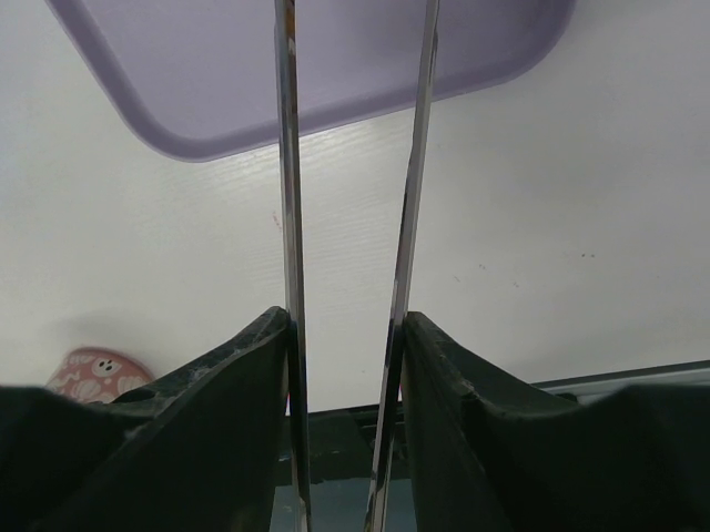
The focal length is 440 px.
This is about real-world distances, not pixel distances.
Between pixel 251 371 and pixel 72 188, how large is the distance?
250mm

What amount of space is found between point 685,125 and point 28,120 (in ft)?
1.15

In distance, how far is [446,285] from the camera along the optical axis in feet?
0.98

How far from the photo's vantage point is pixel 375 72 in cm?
21.0

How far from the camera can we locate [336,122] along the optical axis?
0.736 feet

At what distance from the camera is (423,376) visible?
100 millimetres

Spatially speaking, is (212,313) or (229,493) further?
(212,313)

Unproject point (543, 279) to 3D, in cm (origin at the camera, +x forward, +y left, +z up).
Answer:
(28.8, -12.7, -1.1)

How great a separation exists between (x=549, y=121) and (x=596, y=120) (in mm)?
23

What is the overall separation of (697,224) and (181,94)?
0.30 metres

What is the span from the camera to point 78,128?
0.803ft

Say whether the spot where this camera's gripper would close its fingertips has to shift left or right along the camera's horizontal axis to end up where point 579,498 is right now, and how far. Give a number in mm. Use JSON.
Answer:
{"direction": "right", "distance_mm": 24}

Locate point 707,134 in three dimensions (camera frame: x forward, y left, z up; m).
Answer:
(0.218, -0.180, 0.065)

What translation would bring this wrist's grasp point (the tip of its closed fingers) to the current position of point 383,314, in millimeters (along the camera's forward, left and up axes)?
(173, -26, -19)

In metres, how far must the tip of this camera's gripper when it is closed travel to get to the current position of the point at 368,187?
0.12

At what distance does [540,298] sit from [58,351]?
40.9 centimetres

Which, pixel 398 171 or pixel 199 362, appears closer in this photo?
pixel 199 362

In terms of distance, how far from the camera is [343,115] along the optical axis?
0.22m

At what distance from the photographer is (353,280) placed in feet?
1.00

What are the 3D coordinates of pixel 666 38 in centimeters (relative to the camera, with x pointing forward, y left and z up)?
(19.2, -14.0, 10.0)

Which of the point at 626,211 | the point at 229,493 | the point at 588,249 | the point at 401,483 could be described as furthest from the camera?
the point at 401,483

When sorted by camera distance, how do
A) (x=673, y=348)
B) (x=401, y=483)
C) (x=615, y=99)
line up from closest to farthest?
(x=615, y=99)
(x=673, y=348)
(x=401, y=483)

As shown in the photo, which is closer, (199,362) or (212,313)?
(199,362)

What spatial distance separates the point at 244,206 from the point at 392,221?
9.2 centimetres

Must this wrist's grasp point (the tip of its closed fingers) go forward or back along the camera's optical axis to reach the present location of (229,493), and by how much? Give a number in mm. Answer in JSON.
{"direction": "back", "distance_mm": 75}

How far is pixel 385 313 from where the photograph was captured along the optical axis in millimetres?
321

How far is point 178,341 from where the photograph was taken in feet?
1.20
